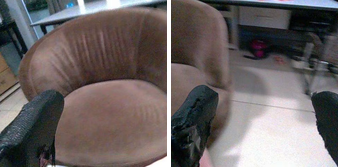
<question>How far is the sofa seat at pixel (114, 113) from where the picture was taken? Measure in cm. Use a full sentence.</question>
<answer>The scene depth at the sofa seat at pixel (114, 113) is 70.0 cm.</answer>
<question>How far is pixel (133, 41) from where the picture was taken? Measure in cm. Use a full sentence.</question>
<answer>The scene depth at pixel (133, 41) is 87.9 cm.</answer>
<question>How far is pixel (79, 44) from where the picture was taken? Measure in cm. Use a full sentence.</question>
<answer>The scene depth at pixel (79, 44) is 96.9 cm.</answer>
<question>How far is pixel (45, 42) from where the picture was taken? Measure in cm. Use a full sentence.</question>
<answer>The scene depth at pixel (45, 42) is 95.1 cm.</answer>
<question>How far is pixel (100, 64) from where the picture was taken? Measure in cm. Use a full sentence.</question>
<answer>The scene depth at pixel (100, 64) is 97.3 cm.</answer>
